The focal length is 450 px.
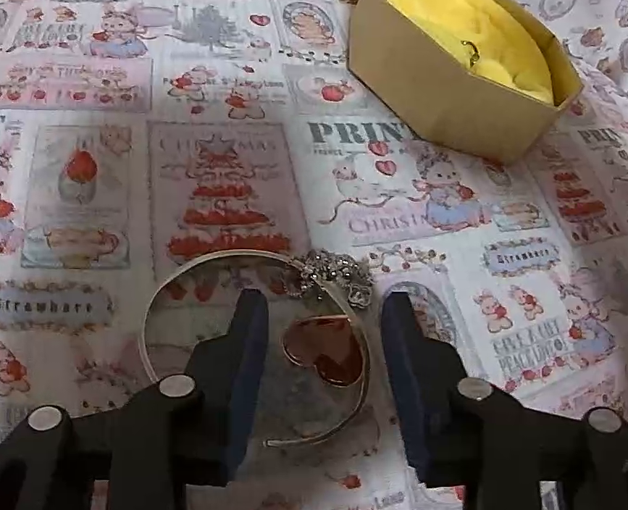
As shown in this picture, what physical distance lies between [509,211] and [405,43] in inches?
3.35

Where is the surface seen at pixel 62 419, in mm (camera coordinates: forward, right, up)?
(72, -48, -33)

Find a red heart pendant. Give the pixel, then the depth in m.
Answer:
(326, 348), 0.132 m

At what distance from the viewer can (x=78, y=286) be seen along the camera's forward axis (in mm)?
118

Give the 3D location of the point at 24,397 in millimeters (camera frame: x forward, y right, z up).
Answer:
(98, -77, -42)

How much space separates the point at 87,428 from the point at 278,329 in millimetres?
68

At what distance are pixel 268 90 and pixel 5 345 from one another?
0.141m

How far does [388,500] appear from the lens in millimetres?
113

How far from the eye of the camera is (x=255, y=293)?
0.403ft

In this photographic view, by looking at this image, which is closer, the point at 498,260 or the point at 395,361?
the point at 395,361

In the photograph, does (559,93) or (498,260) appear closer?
(498,260)

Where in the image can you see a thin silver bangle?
(206, 266)

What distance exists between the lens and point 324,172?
165 mm

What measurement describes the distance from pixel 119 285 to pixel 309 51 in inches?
5.64

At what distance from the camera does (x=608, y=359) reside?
15.5 cm

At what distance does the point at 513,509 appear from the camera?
0.053 metres

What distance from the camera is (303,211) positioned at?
0.509ft

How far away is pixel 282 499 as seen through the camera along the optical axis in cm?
10.7

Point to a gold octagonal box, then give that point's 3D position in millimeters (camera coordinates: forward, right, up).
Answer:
[438,111], at (173, 52, 58)

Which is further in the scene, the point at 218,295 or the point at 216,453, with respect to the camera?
the point at 218,295
